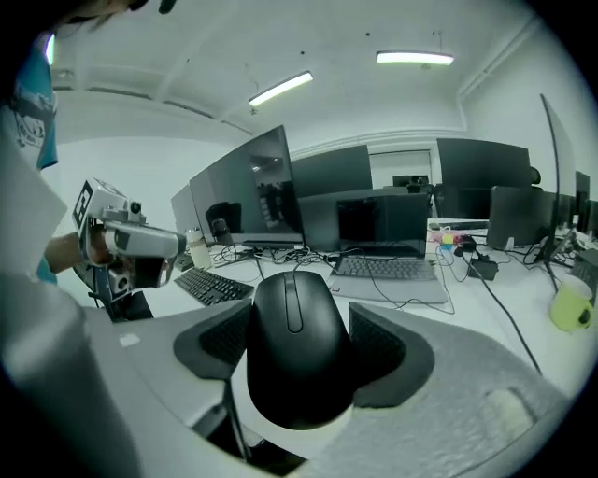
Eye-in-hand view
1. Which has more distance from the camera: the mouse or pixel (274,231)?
Pixel (274,231)
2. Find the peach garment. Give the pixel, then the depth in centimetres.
I can't see the peach garment here.
